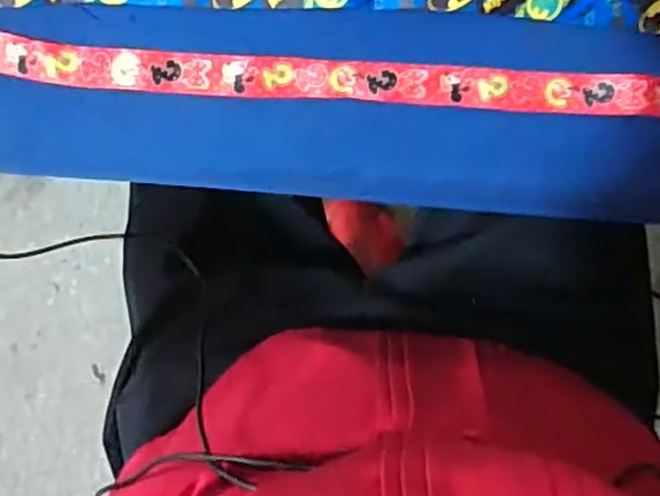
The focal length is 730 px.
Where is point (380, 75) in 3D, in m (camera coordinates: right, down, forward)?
(0.025, -0.087, 0.354)

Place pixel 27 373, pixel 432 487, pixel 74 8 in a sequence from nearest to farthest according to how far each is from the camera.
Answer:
1. pixel 432 487
2. pixel 74 8
3. pixel 27 373

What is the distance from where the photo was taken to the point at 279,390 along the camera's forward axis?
1.505 feet

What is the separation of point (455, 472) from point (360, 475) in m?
0.036

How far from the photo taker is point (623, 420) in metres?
0.463

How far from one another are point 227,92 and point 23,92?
0.338 ft

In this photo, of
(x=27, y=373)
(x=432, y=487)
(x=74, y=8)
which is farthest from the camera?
(x=27, y=373)

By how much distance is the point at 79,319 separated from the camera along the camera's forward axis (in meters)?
1.131

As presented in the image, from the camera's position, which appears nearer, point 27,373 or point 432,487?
point 432,487

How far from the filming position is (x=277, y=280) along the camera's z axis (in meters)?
0.555

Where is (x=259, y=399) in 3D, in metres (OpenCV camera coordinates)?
(-0.043, 0.090, 0.462)

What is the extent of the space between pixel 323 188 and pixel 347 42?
0.075m

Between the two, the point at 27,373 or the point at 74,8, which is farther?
the point at 27,373

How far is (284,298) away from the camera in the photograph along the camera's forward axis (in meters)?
0.547

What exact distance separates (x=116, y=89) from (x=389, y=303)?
264 mm

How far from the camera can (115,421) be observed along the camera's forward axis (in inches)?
23.03

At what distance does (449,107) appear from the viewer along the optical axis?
35.9 centimetres

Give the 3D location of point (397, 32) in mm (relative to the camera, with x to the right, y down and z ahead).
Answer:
(34, -109, 353)

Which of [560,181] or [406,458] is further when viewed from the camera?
[560,181]

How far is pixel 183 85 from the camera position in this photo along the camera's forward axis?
0.355 m

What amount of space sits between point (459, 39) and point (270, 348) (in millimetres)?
244

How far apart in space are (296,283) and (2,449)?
786 millimetres

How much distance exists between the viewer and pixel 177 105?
359 millimetres
